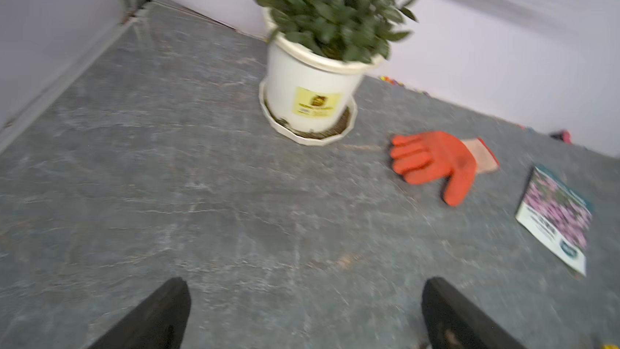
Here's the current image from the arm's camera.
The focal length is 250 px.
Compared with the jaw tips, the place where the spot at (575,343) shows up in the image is lower.
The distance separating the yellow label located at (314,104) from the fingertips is 27.1cm.
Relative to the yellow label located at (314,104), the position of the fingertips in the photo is lower.
